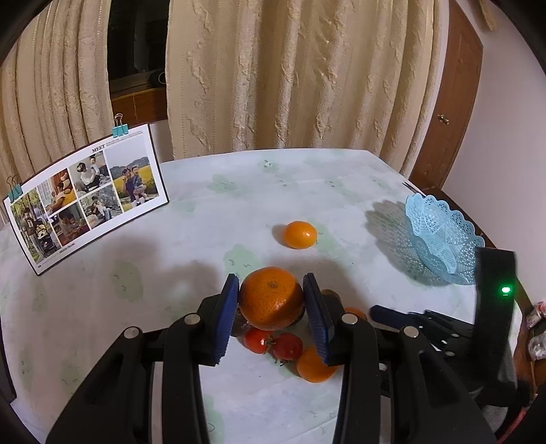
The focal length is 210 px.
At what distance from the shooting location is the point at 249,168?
429 millimetres

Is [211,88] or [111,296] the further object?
[211,88]

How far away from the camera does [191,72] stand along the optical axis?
1.478 feet

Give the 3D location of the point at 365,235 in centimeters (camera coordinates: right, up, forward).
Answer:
(15.4, -1.7, 31.6)

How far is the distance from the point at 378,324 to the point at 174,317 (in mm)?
229

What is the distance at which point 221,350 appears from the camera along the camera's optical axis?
0.07m

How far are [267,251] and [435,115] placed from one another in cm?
167.3

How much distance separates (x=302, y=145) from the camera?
747mm

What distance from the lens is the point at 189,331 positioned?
0.218 ft

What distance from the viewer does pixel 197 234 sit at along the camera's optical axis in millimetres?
287

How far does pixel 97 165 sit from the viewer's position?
8.82 inches

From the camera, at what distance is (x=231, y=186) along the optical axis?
378 millimetres

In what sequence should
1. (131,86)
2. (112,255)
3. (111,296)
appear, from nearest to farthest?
(111,296), (112,255), (131,86)

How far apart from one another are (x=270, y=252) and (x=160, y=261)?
0.15m

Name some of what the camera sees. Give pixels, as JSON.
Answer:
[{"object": "wooden door", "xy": [450, 112]}, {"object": "photo calendar", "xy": [85, 201]}]

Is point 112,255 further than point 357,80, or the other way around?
point 357,80

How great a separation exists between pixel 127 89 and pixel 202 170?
47.7cm

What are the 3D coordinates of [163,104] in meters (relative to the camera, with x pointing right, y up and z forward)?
(-0.337, 0.381, 0.521)
